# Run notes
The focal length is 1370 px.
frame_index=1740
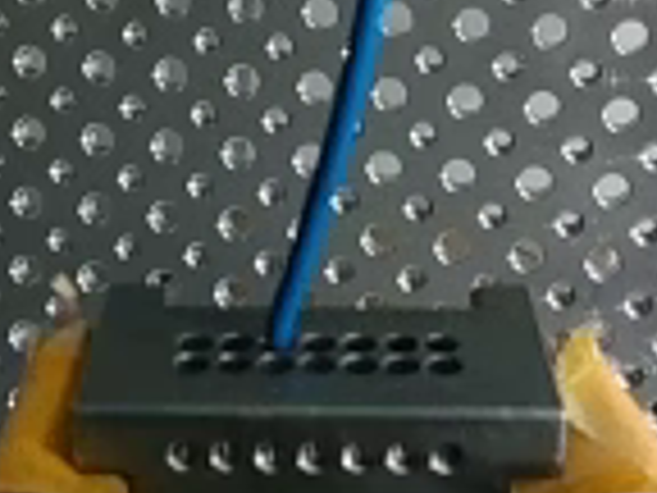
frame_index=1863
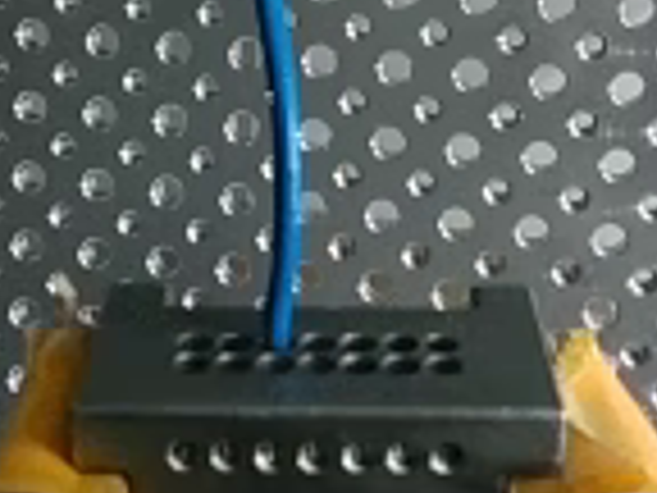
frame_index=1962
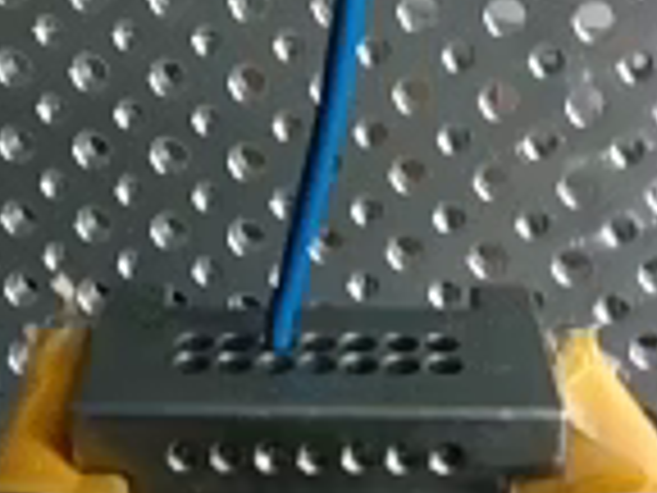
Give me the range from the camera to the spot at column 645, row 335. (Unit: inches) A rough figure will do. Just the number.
13
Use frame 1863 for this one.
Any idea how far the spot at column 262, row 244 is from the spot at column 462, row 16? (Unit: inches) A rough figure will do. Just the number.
3
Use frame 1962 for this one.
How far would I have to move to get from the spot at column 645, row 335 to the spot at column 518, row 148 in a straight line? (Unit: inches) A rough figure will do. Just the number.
2
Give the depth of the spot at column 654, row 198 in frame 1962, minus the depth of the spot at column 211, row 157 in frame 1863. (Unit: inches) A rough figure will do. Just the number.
-2
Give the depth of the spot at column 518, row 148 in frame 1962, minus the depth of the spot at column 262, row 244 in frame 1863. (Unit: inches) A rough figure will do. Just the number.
-2
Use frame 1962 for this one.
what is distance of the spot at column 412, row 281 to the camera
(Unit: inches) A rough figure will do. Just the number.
13
